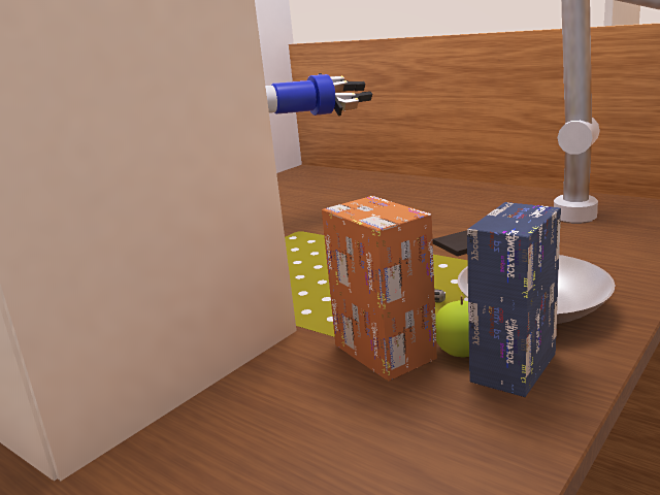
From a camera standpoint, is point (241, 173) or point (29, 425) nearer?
point (29, 425)

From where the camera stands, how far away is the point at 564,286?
2.640 feet

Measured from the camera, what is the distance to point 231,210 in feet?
2.194

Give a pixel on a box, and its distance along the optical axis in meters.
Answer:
[382,284], 0.615 meters

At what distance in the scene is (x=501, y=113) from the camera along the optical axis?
127.5 cm

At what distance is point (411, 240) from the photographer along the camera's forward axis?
62.3 centimetres

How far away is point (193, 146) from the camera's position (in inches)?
24.30

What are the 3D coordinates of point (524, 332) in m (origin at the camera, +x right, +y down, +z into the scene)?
(0.184, 0.080, 0.580)

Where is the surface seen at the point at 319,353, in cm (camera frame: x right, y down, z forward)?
(-1.2, 12.3, 72.6)

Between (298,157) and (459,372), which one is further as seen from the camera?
(298,157)

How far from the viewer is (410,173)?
4.813 ft

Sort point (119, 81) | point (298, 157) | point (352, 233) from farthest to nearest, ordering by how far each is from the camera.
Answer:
point (298, 157) > point (352, 233) > point (119, 81)

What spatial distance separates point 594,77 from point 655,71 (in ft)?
0.343

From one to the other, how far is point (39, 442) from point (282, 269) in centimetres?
31.1

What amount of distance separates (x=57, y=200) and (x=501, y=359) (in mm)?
429

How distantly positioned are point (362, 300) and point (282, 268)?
5.20 inches

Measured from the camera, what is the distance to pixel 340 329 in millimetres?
715

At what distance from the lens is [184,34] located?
589mm
